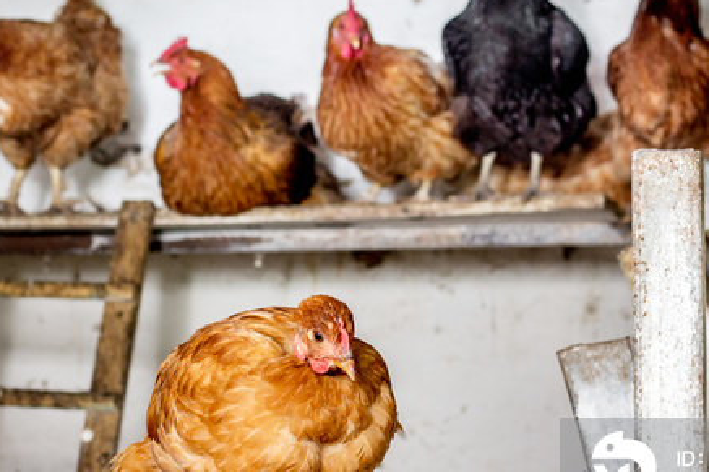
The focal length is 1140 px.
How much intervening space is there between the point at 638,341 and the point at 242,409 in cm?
52

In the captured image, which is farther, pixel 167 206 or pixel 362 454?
pixel 167 206

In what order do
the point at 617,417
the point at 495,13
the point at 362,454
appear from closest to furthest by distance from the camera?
the point at 362,454 → the point at 617,417 → the point at 495,13

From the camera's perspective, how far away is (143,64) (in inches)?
135

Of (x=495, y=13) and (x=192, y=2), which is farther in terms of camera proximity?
(x=192, y=2)

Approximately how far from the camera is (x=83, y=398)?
270 cm

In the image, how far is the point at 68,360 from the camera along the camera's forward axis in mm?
3467

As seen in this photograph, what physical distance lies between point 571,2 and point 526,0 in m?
0.52

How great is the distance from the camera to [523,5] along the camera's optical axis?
9.24ft

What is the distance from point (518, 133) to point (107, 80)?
1.15m

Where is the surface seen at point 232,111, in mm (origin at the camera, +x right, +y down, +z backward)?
(-315, -324, -2943)

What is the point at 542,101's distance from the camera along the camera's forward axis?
9.33 feet

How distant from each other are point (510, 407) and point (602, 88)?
0.95 m

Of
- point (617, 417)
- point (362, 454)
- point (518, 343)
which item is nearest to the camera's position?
point (362, 454)

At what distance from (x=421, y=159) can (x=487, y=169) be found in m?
0.17

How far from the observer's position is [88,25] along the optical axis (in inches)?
125

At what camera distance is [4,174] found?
3.48m

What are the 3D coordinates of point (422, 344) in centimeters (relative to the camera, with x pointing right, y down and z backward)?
(20, 32, -339)

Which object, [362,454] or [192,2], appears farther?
[192,2]

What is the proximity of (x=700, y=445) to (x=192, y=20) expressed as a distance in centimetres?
237

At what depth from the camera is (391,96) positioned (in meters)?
2.88

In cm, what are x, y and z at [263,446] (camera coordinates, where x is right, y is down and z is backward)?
(-11, 25, -134)

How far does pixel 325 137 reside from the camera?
9.71 feet
